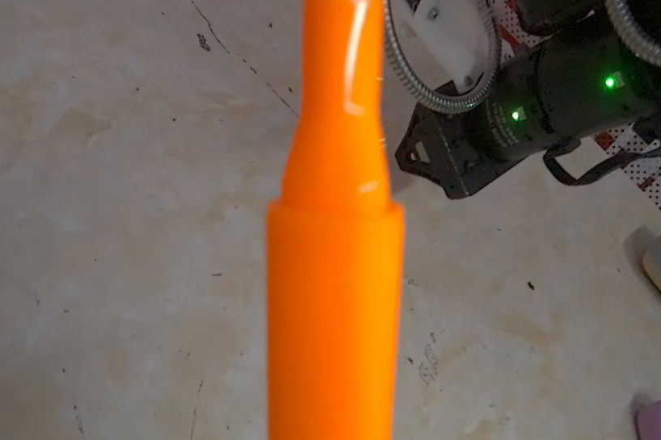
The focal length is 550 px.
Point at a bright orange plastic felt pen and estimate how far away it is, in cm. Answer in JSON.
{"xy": [335, 219], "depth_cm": 5.4}
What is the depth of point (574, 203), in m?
0.55
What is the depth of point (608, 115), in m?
0.28
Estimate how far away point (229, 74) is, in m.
0.46
